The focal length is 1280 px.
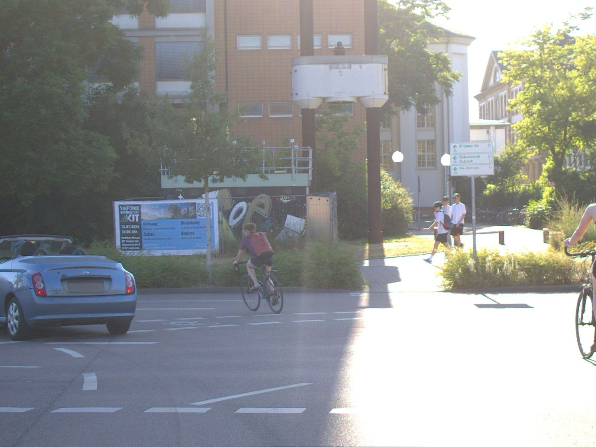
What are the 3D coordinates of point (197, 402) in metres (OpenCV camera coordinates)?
(-0.79, 1.40, 10.08)

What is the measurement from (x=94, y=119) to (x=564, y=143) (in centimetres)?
3096

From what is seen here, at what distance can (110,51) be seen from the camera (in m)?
48.0

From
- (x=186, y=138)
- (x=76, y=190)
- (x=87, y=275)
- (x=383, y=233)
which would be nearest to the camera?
(x=87, y=275)

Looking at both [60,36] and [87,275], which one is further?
[60,36]

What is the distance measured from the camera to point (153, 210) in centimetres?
4052

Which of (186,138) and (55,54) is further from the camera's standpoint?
(55,54)

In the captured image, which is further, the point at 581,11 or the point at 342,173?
the point at 581,11

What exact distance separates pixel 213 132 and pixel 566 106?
37174 mm

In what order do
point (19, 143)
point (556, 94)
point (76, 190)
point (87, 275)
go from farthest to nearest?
point (556, 94) > point (76, 190) > point (19, 143) > point (87, 275)

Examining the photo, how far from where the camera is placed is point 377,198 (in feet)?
166

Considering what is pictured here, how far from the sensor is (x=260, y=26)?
225 ft

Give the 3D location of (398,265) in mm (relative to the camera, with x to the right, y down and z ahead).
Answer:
(2773, 1165, 35287)

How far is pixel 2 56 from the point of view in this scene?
4241 cm

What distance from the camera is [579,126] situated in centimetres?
6713

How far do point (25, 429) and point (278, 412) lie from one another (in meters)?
1.84

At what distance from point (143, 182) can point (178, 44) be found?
2145 centimetres

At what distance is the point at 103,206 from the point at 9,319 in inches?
1211

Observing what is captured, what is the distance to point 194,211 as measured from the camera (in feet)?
132

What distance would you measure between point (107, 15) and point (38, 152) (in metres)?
5.26

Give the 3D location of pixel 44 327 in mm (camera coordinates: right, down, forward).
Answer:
(-3263, 1330, 16468)

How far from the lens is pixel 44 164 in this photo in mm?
41936

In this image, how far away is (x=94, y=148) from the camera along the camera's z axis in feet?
140
